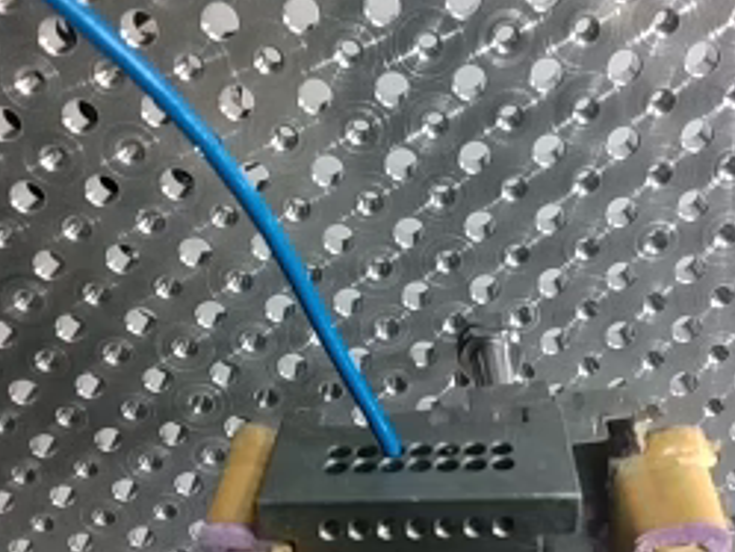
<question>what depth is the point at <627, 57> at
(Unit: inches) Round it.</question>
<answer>9 inches</answer>
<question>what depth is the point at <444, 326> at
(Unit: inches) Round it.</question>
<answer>10 inches</answer>
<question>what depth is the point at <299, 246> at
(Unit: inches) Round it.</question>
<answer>10 inches</answer>
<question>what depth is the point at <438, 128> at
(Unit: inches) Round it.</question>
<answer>9 inches</answer>
